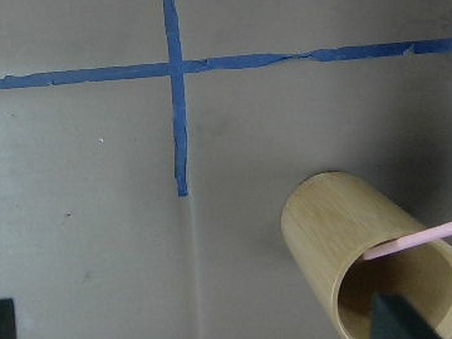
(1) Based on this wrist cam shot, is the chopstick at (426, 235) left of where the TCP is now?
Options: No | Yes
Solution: No
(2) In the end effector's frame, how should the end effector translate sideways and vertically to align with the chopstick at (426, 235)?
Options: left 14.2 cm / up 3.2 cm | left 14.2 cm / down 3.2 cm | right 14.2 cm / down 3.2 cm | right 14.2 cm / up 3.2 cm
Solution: right 14.2 cm / down 3.2 cm
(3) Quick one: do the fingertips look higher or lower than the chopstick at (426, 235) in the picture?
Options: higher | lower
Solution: lower
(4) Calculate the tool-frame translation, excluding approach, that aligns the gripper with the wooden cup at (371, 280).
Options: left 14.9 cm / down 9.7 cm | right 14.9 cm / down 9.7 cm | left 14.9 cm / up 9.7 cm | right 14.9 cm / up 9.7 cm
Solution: right 14.9 cm / down 9.7 cm
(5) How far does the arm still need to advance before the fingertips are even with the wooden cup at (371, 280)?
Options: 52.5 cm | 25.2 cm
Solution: 25.2 cm
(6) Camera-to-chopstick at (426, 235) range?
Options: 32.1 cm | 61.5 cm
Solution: 32.1 cm
